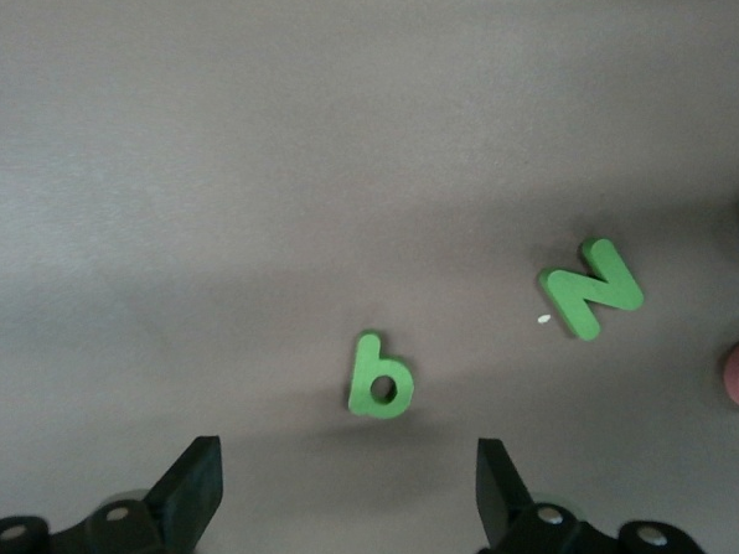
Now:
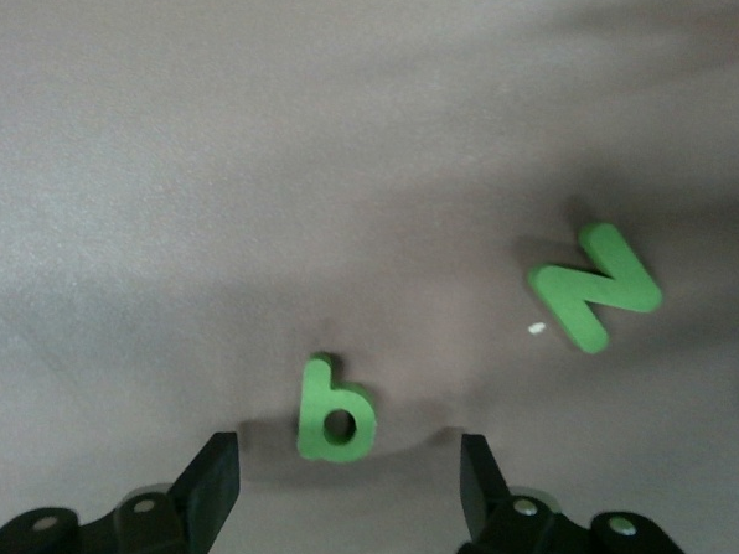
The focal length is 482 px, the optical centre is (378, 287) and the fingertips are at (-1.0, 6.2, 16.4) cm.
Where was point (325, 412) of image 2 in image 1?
[373, 377]
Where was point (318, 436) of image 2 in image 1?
[366, 396]
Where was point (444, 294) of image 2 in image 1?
[471, 287]
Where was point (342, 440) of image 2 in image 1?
[385, 400]
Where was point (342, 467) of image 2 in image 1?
[384, 422]
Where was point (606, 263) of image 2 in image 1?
[602, 270]
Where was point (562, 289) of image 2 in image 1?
[567, 289]
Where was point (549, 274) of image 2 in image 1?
[557, 276]
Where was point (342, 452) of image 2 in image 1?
[384, 410]
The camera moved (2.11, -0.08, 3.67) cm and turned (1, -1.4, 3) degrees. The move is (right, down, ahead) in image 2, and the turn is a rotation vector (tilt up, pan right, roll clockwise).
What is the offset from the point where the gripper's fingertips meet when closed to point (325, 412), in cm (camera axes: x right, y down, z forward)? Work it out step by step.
In image 1: (373, 377)
Lens distortion: small
Corrected for the turn = (373, 377) rotated by (-1, 1.4, -3) degrees = (390, 386)
Shift in x = 390 - 325 = 65 px
Pixels from centre = 390 - 378 = 12 px
Depth = (focal length * move right - pixels from centre * move ahead) / shift = (482 * 2.11 - 12 * 3.67) / 65 = (1017.02 - 44.04) / 65 = 972.98 / 65 = 15.0 cm
Right of the camera = (x - centre x) * depth / focal length = (325 - 378) * 15.0 / 482 = -1.6 cm
Down from the camera = (y - centre y) * depth / focal length = (412 - 287) * 15.0 / 482 = 3.9 cm
Offset = (right, down, depth) - fingertips = (-1.6, 3.9, 15.0) - (-1.0, 6.2, 16.4) = (-0.6, -2.3, -1.4) cm
Between the fingers? no
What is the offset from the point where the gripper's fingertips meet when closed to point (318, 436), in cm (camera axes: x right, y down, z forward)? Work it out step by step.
In image 1: (366, 396)
Lens distortion: small
Corrected for the turn = (366, 396) rotated by (-1, 1.4, -3) degrees = (384, 405)
Shift in x = 384 - 318 = 66 px
Pixels from centre = 384 - 378 = 6 px
Depth = (focal length * move right - pixels from centre * move ahead) / shift = (482 * 2.11 - 6 * 3.67) / 66 = (1017.02 - 22.02) / 66 = 995 / 66 = 15.1 cm
Right of the camera = (x - centre x) * depth / focal length = (318 - 378) * 15.1 / 482 = -1.9 cm
Down from the camera = (y - centre y) * depth / focal length = (436 - 287) * 15.1 / 482 = 4.7 cm
Offset = (right, down, depth) - fingertips = (-1.9, 4.7, 15.1) - (-1.0, 6.2, 16.4) = (-0.9, -1.5, -1.3) cm
Between the fingers? maybe
